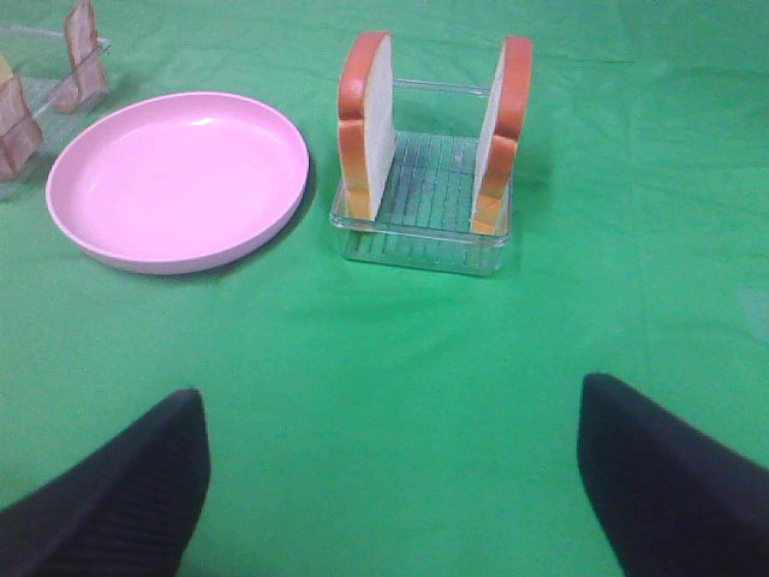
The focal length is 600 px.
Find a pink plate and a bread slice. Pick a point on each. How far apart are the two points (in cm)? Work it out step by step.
Pink plate: pixel (180, 183), depth: about 51.6 cm
Bread slice: pixel (367, 129), depth: about 42.9 cm
Difference in the image plane: about 16.4 cm
Depth difference = 51.6 - 42.9 = 8.7 cm
Straight-line distance = sqrt(difference in the image plane^2 + depth difference^2) = sqrt(16.4^2 + 8.7^2) = 18.6 cm
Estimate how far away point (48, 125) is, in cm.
57.0
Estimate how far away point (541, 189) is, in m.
0.53
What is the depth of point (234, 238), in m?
0.47
